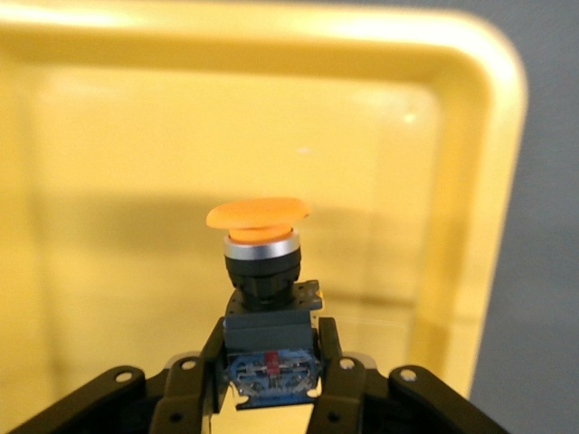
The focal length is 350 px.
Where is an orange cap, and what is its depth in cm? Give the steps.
Location: (264, 221)
Opposite edges: (206, 223), (299, 219)
Apparent span = √((299 − 206)² + (223 − 219)²) = 93 px
Actual span ≈ 3.5 cm
Distance = focal length × actual span / apparent span = 350 × 3.5 / 93 = 13.2 cm
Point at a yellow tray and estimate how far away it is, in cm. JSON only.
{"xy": [151, 113], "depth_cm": 18.0}
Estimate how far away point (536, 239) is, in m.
0.188
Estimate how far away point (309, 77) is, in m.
0.173
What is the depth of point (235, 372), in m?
0.129
